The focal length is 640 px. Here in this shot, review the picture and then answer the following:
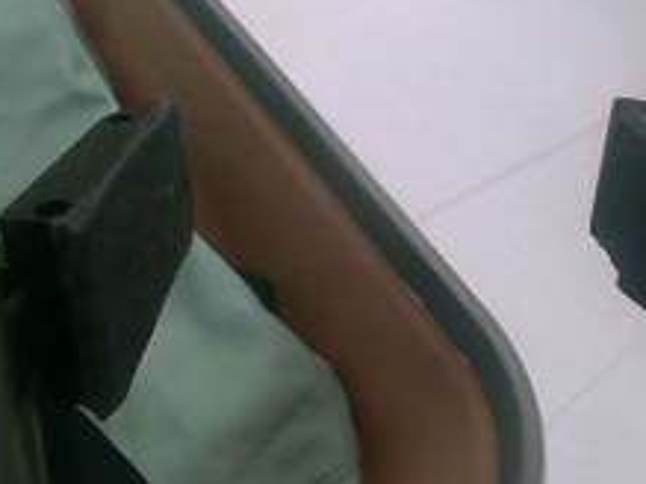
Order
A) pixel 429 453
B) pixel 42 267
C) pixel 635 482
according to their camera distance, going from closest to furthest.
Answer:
1. pixel 42 267
2. pixel 429 453
3. pixel 635 482

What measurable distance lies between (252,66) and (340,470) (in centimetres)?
11.4

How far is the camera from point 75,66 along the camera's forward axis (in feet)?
0.571

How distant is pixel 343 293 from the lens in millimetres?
170

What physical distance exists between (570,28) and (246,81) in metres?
0.305

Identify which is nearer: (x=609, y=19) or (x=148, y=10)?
(x=148, y=10)

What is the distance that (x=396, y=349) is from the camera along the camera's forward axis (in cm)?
16.0

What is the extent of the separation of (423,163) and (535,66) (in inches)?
5.00

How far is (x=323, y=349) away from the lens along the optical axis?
0.185 m

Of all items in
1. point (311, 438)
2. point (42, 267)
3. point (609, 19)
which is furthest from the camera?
point (609, 19)

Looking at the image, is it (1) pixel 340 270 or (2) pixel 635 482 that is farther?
(2) pixel 635 482

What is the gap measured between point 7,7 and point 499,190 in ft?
0.687

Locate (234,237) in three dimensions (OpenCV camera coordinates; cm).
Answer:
(-2.8, -0.2, 20.5)

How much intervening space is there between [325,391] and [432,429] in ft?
0.122

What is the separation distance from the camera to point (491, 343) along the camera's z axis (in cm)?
13.4

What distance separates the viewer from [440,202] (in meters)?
0.276

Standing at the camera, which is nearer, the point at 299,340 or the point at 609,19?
the point at 299,340

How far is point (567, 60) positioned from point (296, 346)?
0.938 feet

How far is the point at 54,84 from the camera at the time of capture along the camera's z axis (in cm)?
16.9

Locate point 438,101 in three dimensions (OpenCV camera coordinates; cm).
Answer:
(5.8, -7.1, 31.7)

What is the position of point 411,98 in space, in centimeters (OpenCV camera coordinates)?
(4.4, -7.1, 31.3)

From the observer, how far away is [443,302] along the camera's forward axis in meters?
0.143

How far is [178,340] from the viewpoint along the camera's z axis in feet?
0.571
